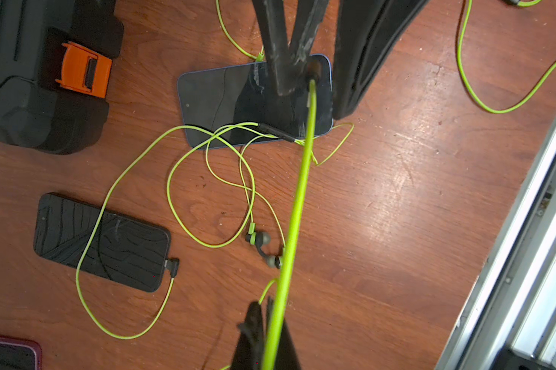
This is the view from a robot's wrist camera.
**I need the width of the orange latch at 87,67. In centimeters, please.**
4.0

